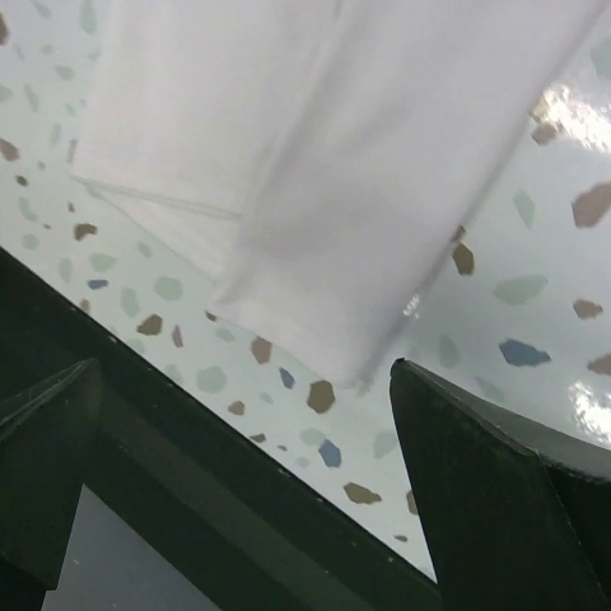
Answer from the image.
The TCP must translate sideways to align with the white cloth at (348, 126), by 2 inches right.
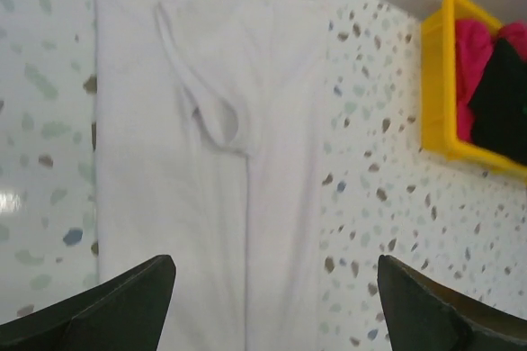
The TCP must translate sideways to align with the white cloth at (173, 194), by 4 inches left.
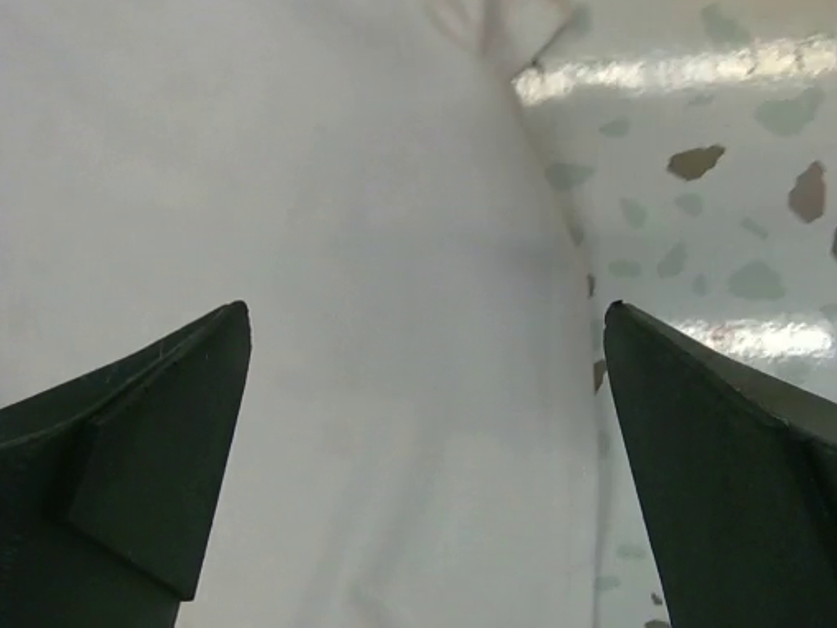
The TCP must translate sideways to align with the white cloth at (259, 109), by 3 inches left.
